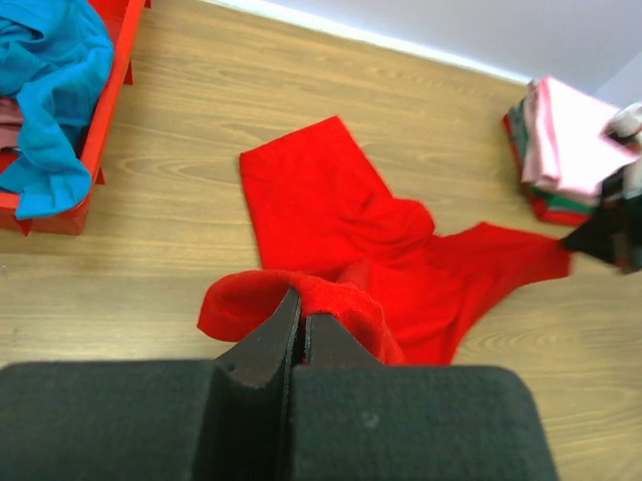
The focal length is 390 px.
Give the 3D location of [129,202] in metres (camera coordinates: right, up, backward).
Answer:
(-0.207, 0.045, -0.417)

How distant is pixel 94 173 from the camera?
0.342 m

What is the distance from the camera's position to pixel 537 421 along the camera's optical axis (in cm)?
3.1

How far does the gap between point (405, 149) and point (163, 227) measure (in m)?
0.363

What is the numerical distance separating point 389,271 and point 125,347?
29.4 centimetres

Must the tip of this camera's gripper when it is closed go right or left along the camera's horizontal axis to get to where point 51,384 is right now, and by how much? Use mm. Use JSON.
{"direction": "left", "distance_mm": 17}

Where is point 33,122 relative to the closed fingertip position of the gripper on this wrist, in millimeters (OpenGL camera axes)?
(-218, 114, -151)

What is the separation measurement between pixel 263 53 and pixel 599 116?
1.787ft

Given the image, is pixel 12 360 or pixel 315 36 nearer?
pixel 12 360

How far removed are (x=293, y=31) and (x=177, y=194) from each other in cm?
35.7

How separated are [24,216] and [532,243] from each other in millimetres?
531

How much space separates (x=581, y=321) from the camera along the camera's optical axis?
0.563 metres

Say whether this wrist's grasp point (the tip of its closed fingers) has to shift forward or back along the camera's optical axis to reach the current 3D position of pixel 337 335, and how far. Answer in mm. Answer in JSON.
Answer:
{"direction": "back", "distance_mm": 54}

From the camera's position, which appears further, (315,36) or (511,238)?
(315,36)

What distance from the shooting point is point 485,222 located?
0.535 meters

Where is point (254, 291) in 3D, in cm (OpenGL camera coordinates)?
(-3.2, -2.1, -18.2)

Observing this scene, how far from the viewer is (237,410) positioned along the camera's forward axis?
45 millimetres

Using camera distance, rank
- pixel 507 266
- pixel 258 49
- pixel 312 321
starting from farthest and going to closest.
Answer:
pixel 258 49 > pixel 507 266 > pixel 312 321

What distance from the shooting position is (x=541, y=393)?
1.599 feet

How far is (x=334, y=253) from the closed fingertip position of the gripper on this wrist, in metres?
0.317

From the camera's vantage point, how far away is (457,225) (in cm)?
56.0

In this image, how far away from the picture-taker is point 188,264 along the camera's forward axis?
0.410 metres

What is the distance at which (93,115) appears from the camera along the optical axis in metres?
0.362

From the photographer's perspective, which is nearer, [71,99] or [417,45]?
[71,99]

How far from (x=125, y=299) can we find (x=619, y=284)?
712mm

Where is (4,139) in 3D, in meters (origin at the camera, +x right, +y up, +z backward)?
(-0.310, 0.103, -0.378)

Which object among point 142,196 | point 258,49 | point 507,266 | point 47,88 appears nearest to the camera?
point 47,88
